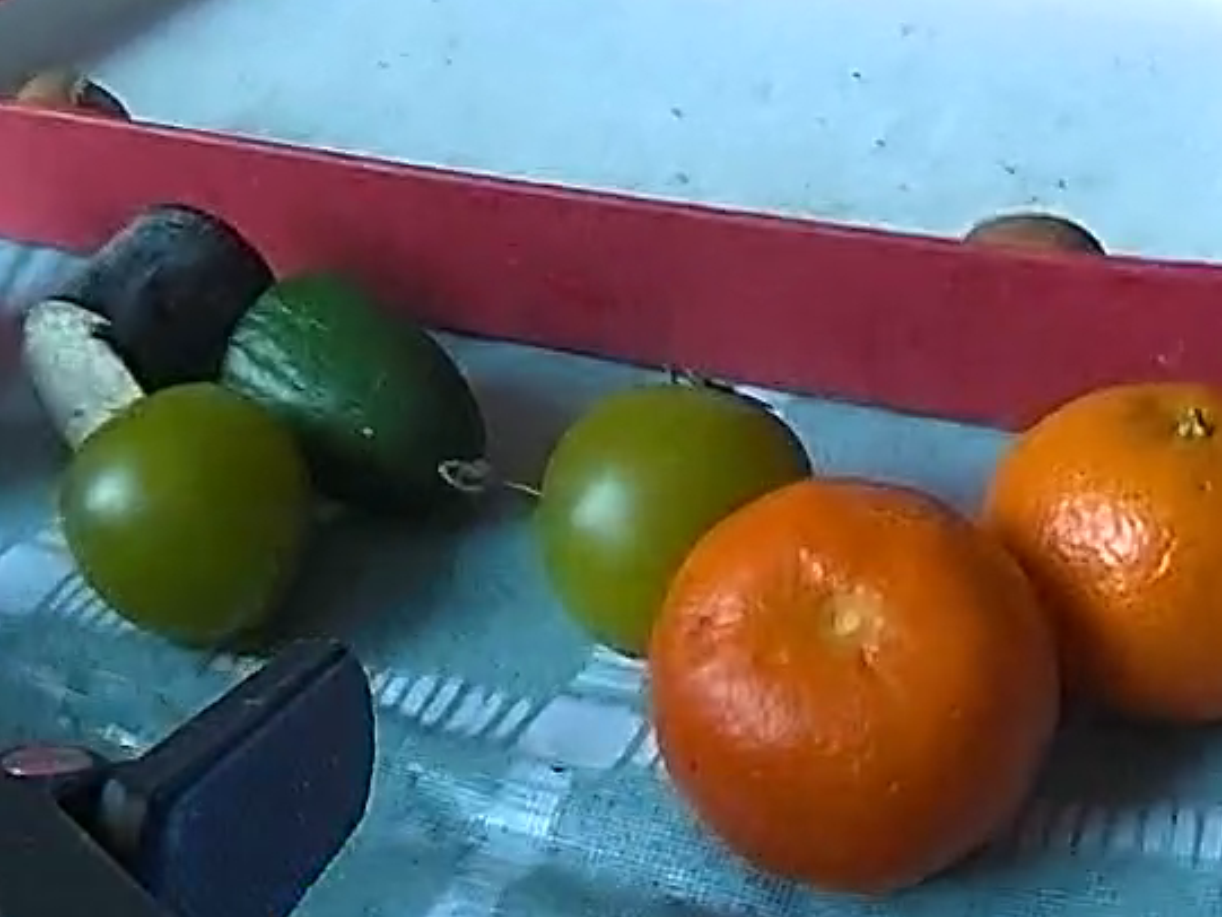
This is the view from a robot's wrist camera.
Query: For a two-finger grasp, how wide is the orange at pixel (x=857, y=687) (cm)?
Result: I'd put it at 4.3 centimetres.
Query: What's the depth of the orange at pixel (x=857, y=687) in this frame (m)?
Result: Approximately 0.166 metres.
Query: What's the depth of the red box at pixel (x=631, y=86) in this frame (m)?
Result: Its depth is about 0.356 metres.
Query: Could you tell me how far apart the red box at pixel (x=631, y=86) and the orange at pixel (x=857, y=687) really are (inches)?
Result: Straight line: 8.3 inches.
